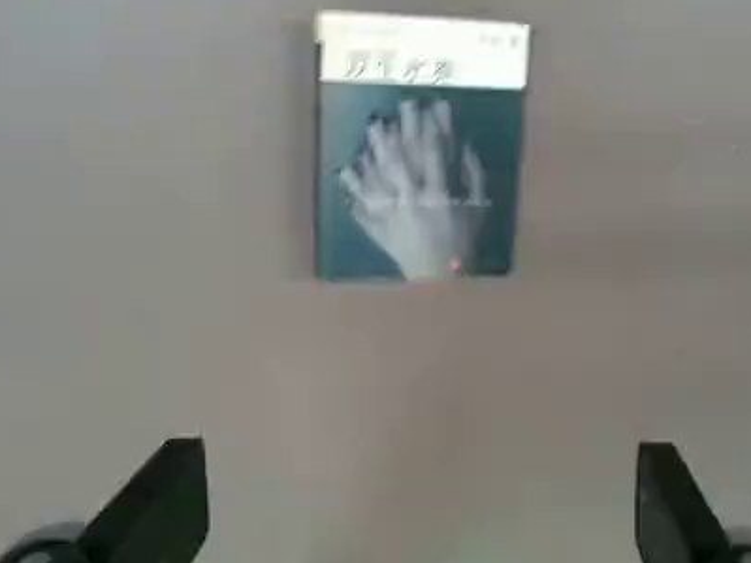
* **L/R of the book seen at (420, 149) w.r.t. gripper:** left
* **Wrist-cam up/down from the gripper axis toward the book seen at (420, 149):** up
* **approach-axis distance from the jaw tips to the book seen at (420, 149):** 438 mm
